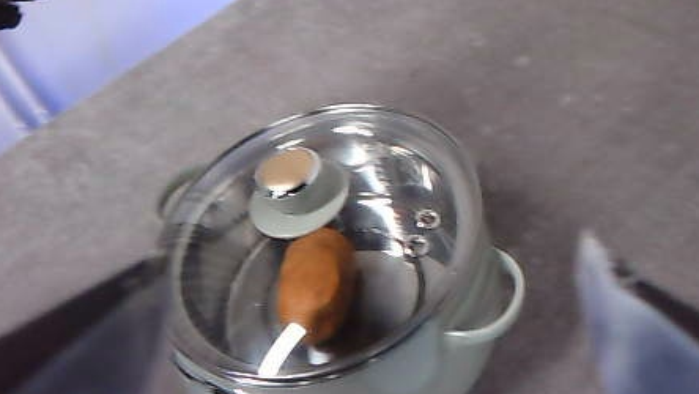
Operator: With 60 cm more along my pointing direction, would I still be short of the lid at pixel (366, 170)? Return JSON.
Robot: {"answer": false}
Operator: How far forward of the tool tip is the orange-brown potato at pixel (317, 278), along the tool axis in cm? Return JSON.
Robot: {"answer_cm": 32.1}
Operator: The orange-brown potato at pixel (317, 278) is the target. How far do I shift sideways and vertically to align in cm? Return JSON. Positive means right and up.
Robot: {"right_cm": -4.5, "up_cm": -20.8}
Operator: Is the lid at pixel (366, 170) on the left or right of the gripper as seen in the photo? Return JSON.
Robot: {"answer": "left"}
